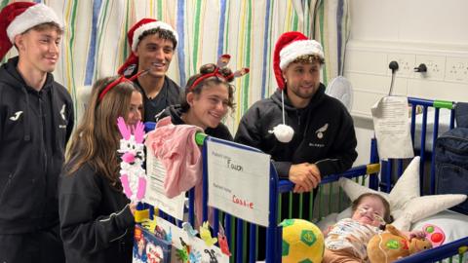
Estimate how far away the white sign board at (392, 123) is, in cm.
295.3
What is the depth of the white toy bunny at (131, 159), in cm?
197.7
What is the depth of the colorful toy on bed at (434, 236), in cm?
255.3
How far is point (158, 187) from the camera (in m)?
1.944
